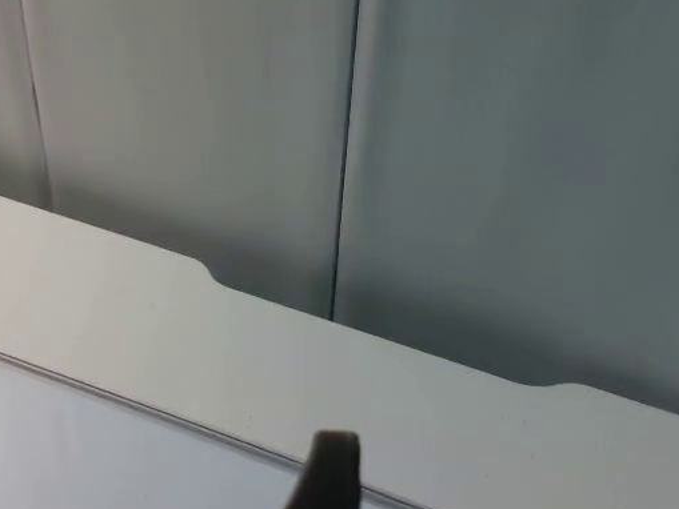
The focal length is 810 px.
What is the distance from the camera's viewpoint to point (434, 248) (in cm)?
80.7

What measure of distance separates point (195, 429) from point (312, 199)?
27.9 cm

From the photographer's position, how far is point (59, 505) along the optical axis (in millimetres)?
603

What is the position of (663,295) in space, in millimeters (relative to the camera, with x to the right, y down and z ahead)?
(287, 36, 730)

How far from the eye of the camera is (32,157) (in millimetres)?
1000

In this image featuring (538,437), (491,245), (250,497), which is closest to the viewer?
(250,497)

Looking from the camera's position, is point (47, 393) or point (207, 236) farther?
point (207, 236)

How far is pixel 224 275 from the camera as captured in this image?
955 mm

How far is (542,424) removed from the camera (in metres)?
0.728

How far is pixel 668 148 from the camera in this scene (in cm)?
66.1

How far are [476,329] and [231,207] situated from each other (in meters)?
0.298

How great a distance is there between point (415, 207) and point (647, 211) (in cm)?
20.9

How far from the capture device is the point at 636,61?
2.088 ft

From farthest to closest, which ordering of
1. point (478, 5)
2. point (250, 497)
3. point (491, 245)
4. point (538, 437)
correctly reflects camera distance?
point (491, 245)
point (538, 437)
point (478, 5)
point (250, 497)

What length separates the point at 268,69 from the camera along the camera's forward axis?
78.6 cm

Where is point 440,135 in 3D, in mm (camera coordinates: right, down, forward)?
(92, -108, 739)

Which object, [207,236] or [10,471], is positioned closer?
[10,471]

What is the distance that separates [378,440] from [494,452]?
9.9 cm

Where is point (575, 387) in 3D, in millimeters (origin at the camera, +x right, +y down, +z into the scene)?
(224, 126, 775)

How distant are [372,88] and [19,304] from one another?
1.333 ft

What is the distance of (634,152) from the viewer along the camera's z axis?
674 millimetres

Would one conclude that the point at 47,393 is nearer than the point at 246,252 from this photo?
Yes

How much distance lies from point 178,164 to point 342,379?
0.320 meters
